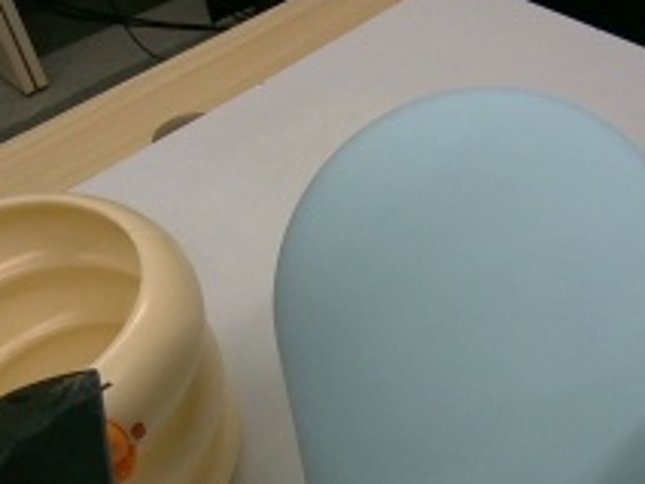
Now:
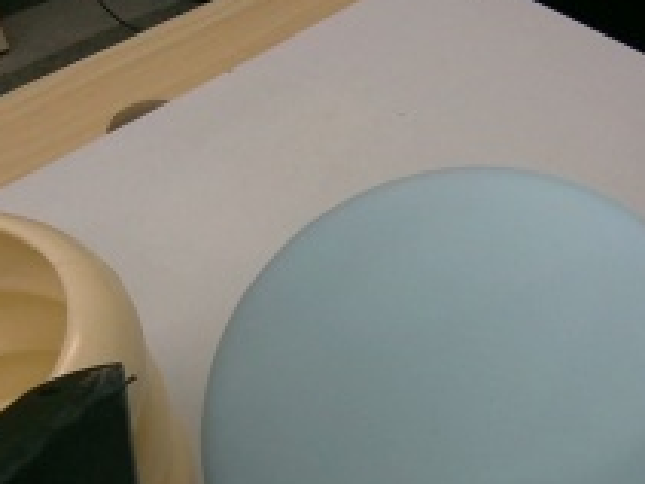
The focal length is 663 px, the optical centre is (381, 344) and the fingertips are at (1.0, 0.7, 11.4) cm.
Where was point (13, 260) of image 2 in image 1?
[90, 239]
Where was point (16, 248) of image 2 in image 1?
[95, 224]
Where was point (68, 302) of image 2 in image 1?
[143, 263]
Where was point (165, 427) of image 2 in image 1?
[218, 387]
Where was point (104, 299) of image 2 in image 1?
[172, 262]
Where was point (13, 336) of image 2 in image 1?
[87, 309]
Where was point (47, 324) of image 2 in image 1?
[117, 297]
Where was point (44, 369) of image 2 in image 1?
[112, 340]
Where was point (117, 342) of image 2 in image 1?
[177, 313]
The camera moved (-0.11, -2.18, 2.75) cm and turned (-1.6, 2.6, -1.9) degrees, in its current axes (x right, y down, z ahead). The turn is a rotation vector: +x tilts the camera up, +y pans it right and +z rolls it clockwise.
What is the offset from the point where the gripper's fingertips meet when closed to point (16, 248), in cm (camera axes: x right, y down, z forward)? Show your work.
Match in image 1: (95, 224)
Lens distortion: small
Corrected for the turn = (95, 224) rotated by (1.6, -2.6, 1.9) degrees = (61, 192)
Disparity in y = 192 - 248 = -56 px
Pixels from centre = 192 - 344 = -152 px
Depth = (focal length · move down - pixels from centre · move ahead) / disparity = (663 · (-2.18) - (-152) · 2.75) / (-56) = (-1445.34 - (-418)) / (-56) = -1027.34 / (-56) = 18.3 cm
Right of the camera = (x - centre x) · depth / focal length = (16 - 381) · 18.3 / 663 = -10.1 cm
Down from the camera = (y - centre y) · depth / focal length = (248 - 344) · 18.3 / 663 = -2.6 cm
Offset = (right, down, depth) - fingertips = (-10.1, -2.6, 18.3) - (1.0, 0.7, 11.4) = (-11.1, -3.3, 6.9) cm
Would the fingertips close on that exact spot? no
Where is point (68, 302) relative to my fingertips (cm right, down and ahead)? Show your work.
Match in image 1: (143, 263)
Lens distortion: small
Corrected for the turn = (143, 263) rotated by (1.6, -2.6, 1.9) degrees = (111, 234)
Disparity in y = 234 - 302 = -68 px
Pixels from centre = 234 - 344 = -110 px
Depth = (focal length · move down - pixels from centre · move ahead) / disparity = (663 · (-2.18) - (-110) · 2.75) / (-68) = (-1445.34 - (-302.5)) / (-68) = -1142.84 / (-68) = 16.8 cm
Right of the camera = (x - centre x) · depth / focal length = (68 - 381) · 16.8 / 663 = -7.9 cm
Down from the camera = (y - centre y) · depth / focal length = (302 - 344) · 16.8 / 663 = -1.1 cm
Offset = (right, down, depth) - fingertips = (-7.9, -1.1, 16.8) - (1.0, 0.7, 11.4) = (-8.9, -1.8, 5.4) cm
Would the fingertips close on that exact spot? no
